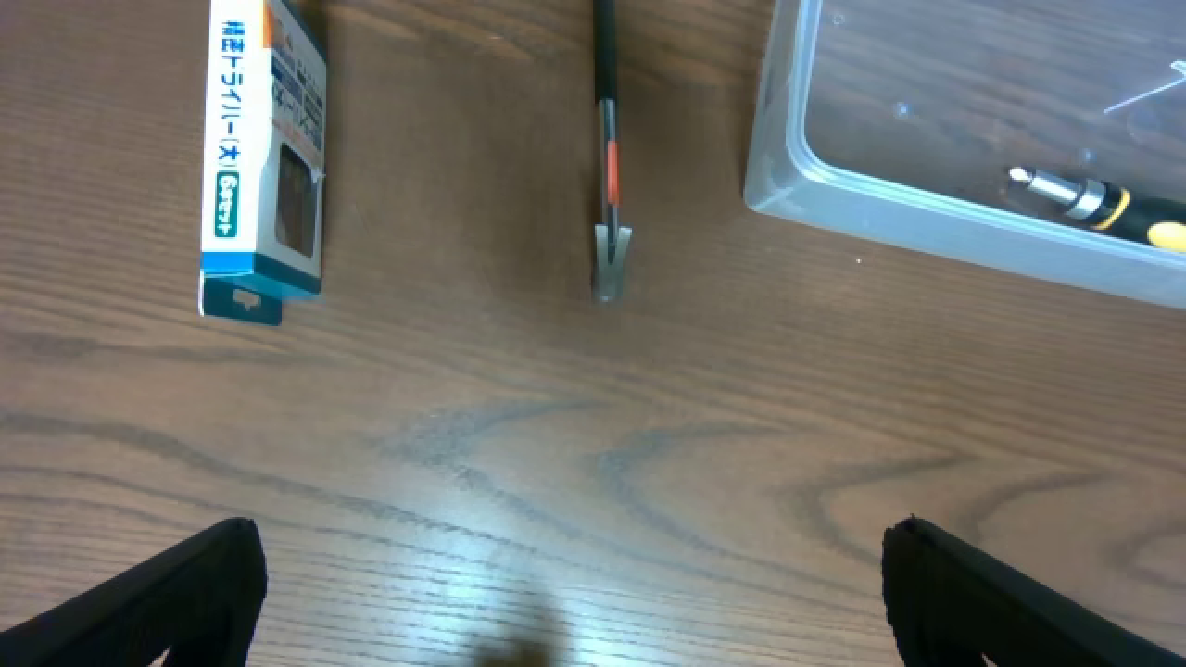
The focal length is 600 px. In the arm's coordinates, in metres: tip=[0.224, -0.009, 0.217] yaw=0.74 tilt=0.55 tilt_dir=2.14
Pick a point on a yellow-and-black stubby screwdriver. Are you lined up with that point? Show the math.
Yellow-and-black stubby screwdriver: pixel (1138, 219)
Going straight down, the gripper lands at: (551, 433)
Offset right in the image ≈ 0.332 m
Offset up in the image ≈ 0.123 m
Image right, in the arm's axes = (cos(yaw), sin(yaw)) = (cos(0.74), sin(0.74)) = (0.738, 0.674)
Image up, in the arm's axes = (-sin(yaw), cos(yaw)) = (-0.674, 0.738)
Move = offset right × image right + offset up × image up = 0.332 × (0.738, 0.674) + 0.123 × (-0.674, 0.738) = (0.162, 0.315) m
Goal = tip + move = (0.224, -0.009) + (0.162, 0.315) = (0.386, 0.306) m
Distance to move = √(0.162² + 0.315²) = 0.354 m
Lined up (within 0.02 m)? 0.354 ≥ 0.02, so no
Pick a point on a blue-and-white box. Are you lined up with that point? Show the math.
Blue-and-white box: pixel (265, 71)
Going straight down, the gripper lands at: (551, 433)
Offset right in the image ≈ -0.124 m
Offset up in the image ≈ 0.155 m
Image right, in the arm's axes = (cos(yaw), sin(yaw)) = (cos(0.74), sin(0.74)) = (0.738, 0.674)
Image up, in the arm's axes = (-sin(yaw), cos(yaw)) = (-0.674, 0.738)
Move = offset right × image right + offset up × image up = -0.124 × (0.738, 0.674) + 0.155 × (-0.674, 0.738) = (-0.196, 0.031) m
Goal = tip + move = (0.224, -0.009) + (-0.196, 0.031) = (0.028, 0.022) m
Distance to move = √((-0.196)² + 0.031²) = 0.198 m
Lined up (within 0.02 m)? 0.198 ≥ 0.02, so no
